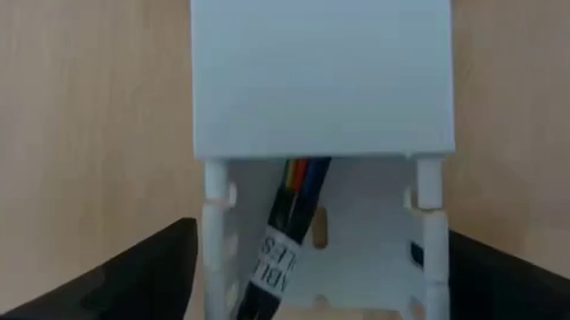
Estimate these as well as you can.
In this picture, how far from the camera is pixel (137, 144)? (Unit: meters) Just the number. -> 0.130
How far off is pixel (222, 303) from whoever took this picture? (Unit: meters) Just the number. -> 0.082
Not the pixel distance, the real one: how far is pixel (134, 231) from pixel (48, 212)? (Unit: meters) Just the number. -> 0.033
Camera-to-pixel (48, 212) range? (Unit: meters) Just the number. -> 0.132
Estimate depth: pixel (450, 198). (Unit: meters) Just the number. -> 0.121
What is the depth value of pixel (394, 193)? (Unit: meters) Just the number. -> 0.121
